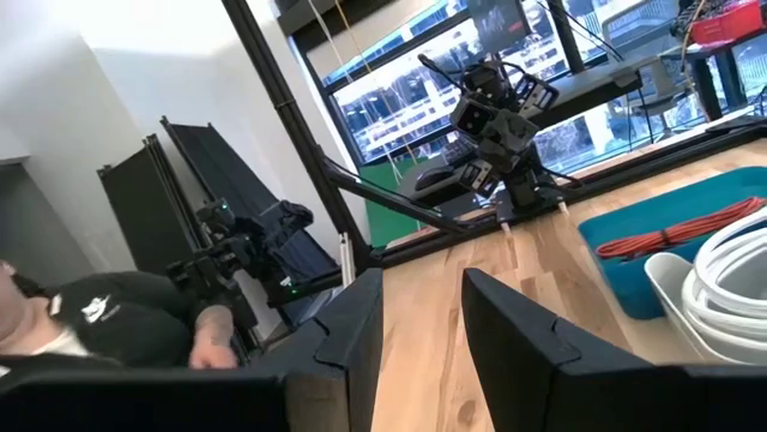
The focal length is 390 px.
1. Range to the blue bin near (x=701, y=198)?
41.6 centimetres
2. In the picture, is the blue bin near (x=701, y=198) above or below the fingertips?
above
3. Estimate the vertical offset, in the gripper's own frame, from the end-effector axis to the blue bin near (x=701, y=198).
down: 7.2 centimetres
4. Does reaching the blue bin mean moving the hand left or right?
right
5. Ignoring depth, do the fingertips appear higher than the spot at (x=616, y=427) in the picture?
yes
